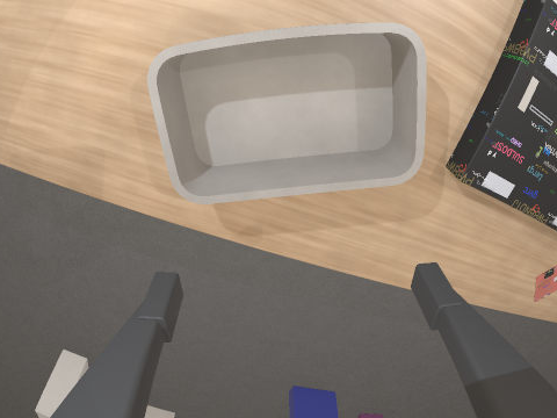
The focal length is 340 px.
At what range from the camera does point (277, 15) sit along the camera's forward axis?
21.1 centimetres

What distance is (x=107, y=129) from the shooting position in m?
0.252

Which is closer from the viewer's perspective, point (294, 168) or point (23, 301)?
point (294, 168)

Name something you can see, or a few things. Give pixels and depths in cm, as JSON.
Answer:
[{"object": "box", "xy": [556, 129], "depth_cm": 21.5}, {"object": "bin", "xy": [291, 110], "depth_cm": 24.4}]

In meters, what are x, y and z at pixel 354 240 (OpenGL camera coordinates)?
(0.069, -0.029, -0.306)

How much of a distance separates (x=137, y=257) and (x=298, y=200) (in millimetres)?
954

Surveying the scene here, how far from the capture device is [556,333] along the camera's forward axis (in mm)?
1391

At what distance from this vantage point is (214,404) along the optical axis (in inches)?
62.52

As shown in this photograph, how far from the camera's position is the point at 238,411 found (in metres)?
1.623

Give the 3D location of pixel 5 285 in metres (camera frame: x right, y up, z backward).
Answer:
(-1.245, -0.346, -1.193)

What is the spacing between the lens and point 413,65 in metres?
0.183

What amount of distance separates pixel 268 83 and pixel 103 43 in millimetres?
131

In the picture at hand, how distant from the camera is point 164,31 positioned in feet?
0.706

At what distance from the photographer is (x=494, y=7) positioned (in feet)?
0.648

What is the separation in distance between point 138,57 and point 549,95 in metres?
0.319

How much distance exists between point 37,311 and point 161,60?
160.9 cm

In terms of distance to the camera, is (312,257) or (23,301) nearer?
(312,257)
